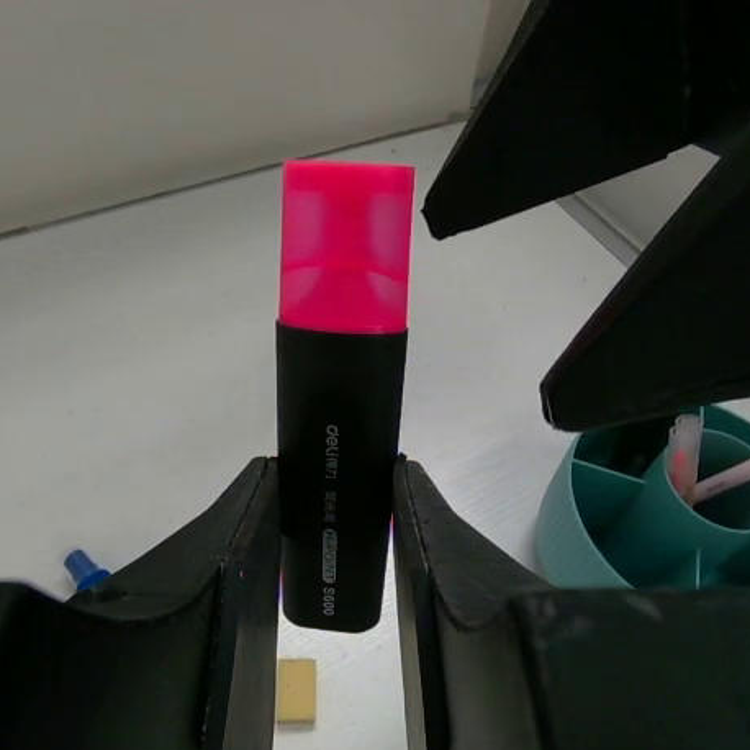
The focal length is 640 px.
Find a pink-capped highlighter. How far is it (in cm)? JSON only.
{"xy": [344, 212], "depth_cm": 12.1}
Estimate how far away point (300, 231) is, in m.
0.123
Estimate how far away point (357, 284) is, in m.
0.124
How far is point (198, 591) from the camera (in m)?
0.073
